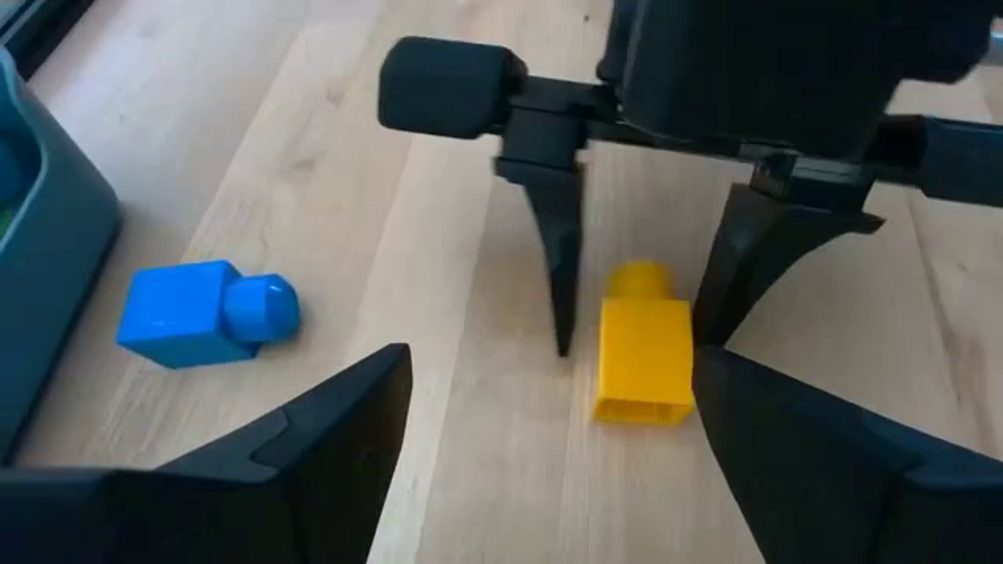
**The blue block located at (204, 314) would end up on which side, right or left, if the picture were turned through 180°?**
Right

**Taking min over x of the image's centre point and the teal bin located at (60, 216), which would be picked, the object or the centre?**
The object

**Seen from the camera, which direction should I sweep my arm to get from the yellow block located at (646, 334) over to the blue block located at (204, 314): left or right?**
Left

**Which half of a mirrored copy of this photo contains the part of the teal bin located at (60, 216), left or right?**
Right

